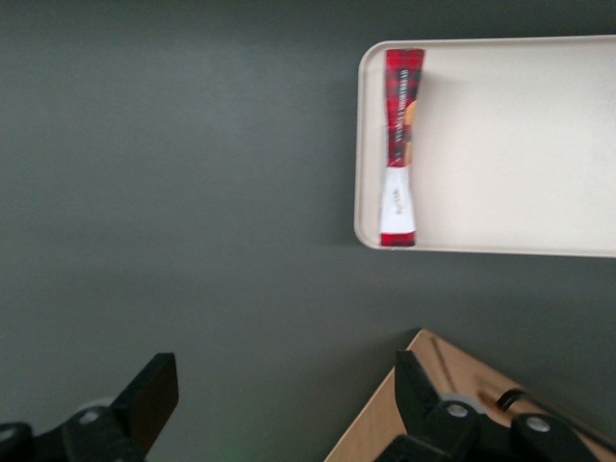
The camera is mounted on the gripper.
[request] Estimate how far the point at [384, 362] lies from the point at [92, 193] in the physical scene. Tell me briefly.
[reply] Roughly 20.0 inches.
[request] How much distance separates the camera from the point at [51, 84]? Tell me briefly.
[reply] Close to 20.9 inches.
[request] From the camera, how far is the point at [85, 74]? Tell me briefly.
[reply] The camera is 20.5 inches from the point at [85, 74].
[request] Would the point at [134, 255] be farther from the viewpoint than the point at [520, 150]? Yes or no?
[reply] yes
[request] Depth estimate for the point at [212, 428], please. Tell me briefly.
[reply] Approximately 24.7 inches.
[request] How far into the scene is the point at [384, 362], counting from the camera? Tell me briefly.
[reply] Roughly 22.1 inches from the viewpoint.
